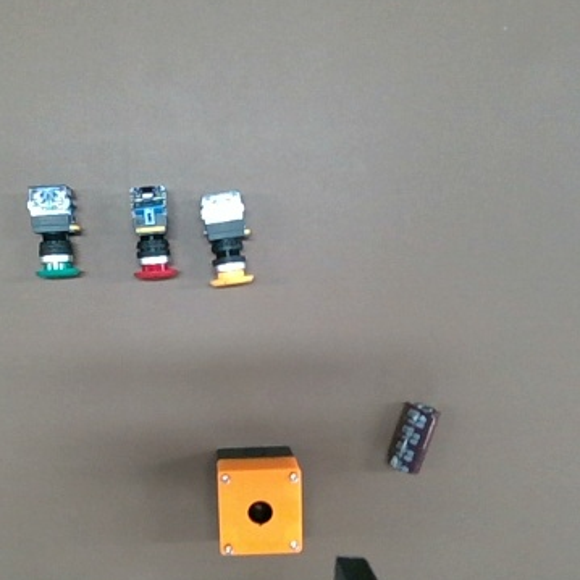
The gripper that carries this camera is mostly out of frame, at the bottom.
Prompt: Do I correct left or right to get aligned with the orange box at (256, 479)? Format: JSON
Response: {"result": "right"}

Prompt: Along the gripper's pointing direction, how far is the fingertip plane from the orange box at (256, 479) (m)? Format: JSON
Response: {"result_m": 0.366}

